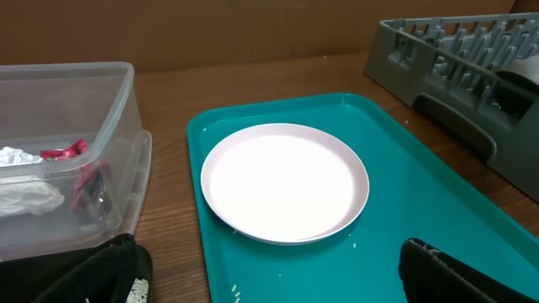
Question: Along the gripper's pointing direction, would the white plate at (285, 180) lie beyond a 10 inches advance? Yes or no?
Answer: No.

